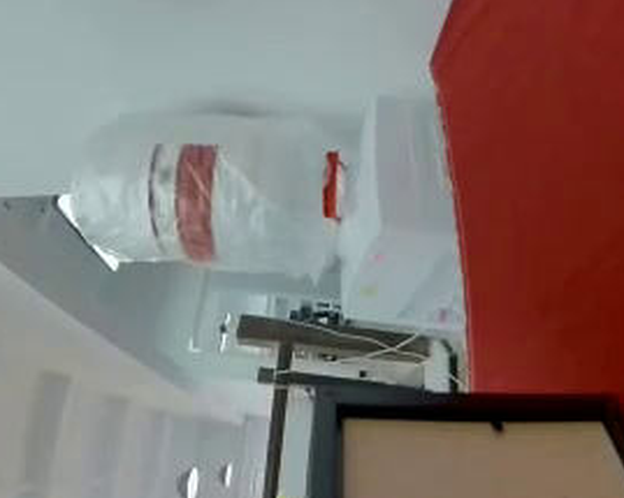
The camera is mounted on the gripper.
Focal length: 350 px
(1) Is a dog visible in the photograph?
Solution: No, there is not.
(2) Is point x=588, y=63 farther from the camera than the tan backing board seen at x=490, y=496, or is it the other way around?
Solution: Point x=588, y=63
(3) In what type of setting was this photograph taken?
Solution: An indoor room
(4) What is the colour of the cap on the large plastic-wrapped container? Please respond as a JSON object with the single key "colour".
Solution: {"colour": "red"}
